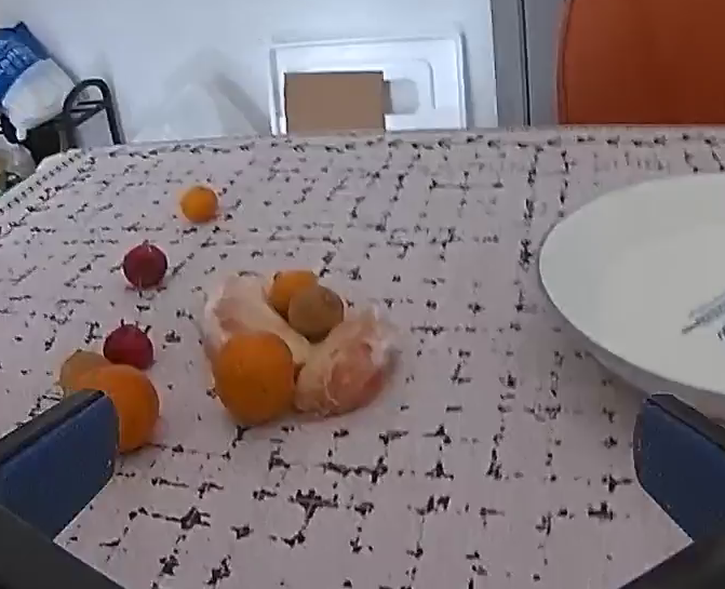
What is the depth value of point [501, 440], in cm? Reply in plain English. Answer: That's 31.9 centimetres.
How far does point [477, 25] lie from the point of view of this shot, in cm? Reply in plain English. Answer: About 174.7 centimetres from the camera.
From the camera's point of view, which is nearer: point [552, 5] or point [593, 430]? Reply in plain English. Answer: Point [593, 430] is closer.
